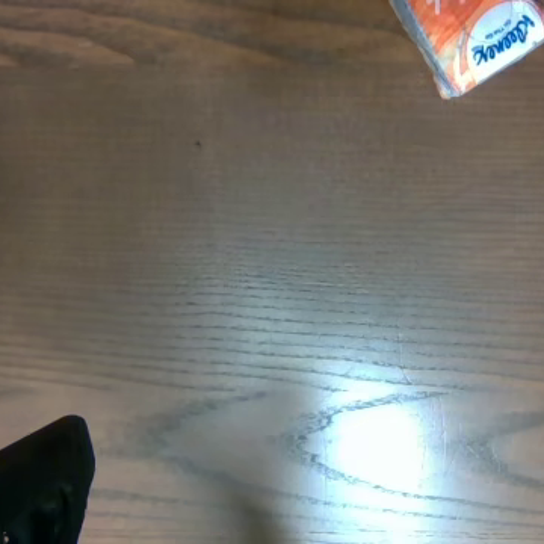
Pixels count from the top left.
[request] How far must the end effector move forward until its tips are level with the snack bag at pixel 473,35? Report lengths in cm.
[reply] 16.6
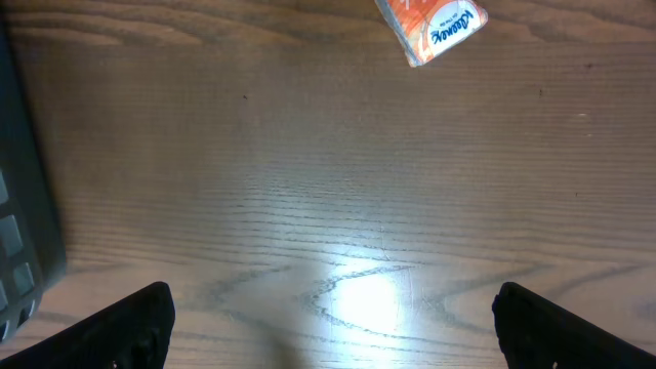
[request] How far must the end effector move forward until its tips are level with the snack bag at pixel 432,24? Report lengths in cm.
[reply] 16.6
